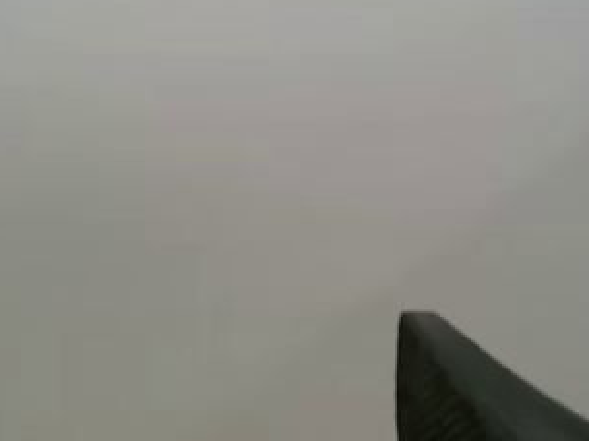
How far do you reckon the spot at pixel (324, 320) is from the spot at pixel (553, 132)?
[1] 30in
[2] 14in
[3] 64in
[4] 7in
4
Estimate the camera's range to the spot at pixel (274, 401).
[1] 18in
[2] 13in
1
What's the depth of the spot at pixel (533, 204) in this frame?
[1] 9in
[2] 17in
2
More than 40in between the camera and the spot at pixel (324, 320)?
[1] Yes
[2] No
2
Where along the depth axis is the spot at pixel (105, 233), counting from the camera?
[1] 17in
[2] 33in
1
How far into the scene is the spot at pixel (553, 132), counting from the camera?
[1] 16in
[2] 6in
[3] 10in
1
